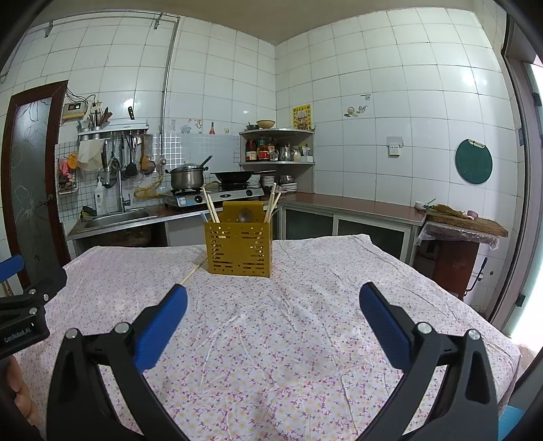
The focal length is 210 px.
Of point (255, 224) and point (181, 341), which sits deeper in the scene?
(A) point (181, 341)
(B) point (255, 224)
-> (B) point (255, 224)
Estimate the depth separation of point (327, 97) relative to point (327, 284).
(A) 132 cm
(B) 204 cm
(C) 315 cm
-> (A) 132 cm
Give me the direct distance from point (239, 322) to point (255, 224).
(A) 31 cm
(B) 21 cm
-> (B) 21 cm
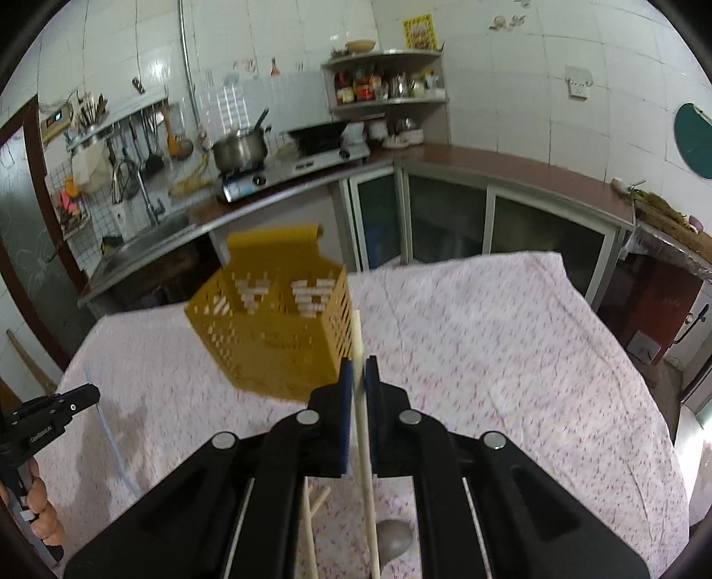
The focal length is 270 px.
Of point (475, 194) and point (282, 91), which sits deeper in the scene?
(A) point (282, 91)
(B) point (475, 194)
-> (A) point (282, 91)
Estimate the depth separation of point (406, 332) relative to point (471, 393).
(A) 9 cm
(B) 18 cm
(C) 2 cm
(D) 4 cm
-> (A) 9 cm
Give me the direct distance from point (471, 393) to point (475, 194).
(A) 97 cm
(B) 149 cm
(C) 227 cm
(D) 64 cm
-> (A) 97 cm
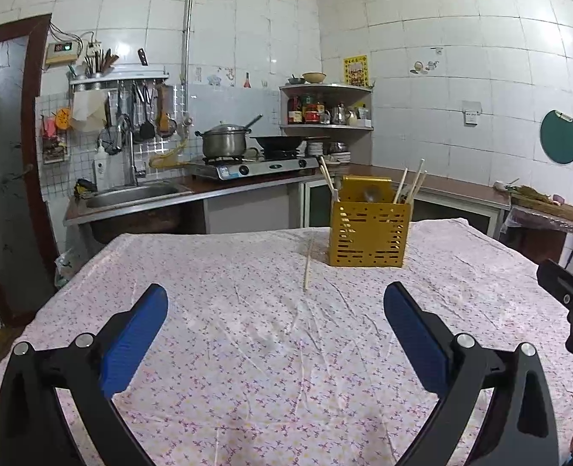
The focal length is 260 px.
Of point (129, 228) and point (415, 24), which sits deeper in the scene?
(A) point (415, 24)
(B) point (129, 228)
-> (A) point (415, 24)
Give me the direct distance from point (415, 24) to point (227, 15).
(A) 142 cm
(B) 88 cm
-> (A) 142 cm
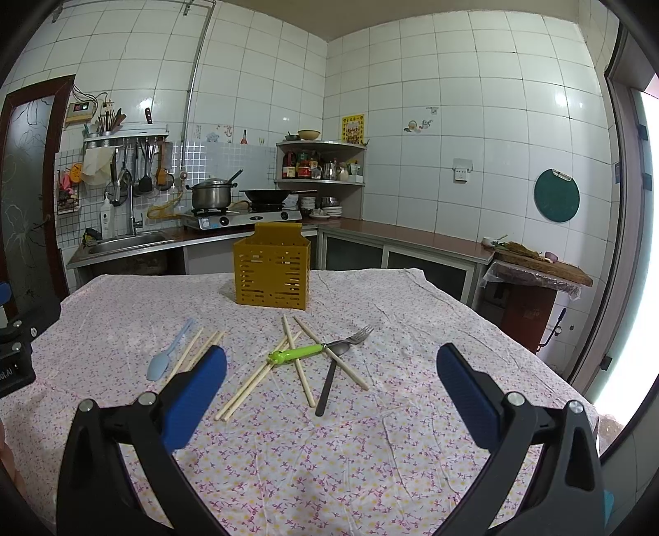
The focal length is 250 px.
Of point (302, 243) and point (464, 217), which sits deeper in the scene?
(A) point (464, 217)
(B) point (302, 243)
-> (A) point (464, 217)
Give me the direct distance from point (302, 243) to point (483, 387).
(A) 51 cm
(B) 95 cm
(C) 27 cm
(D) 14 cm
-> (A) 51 cm
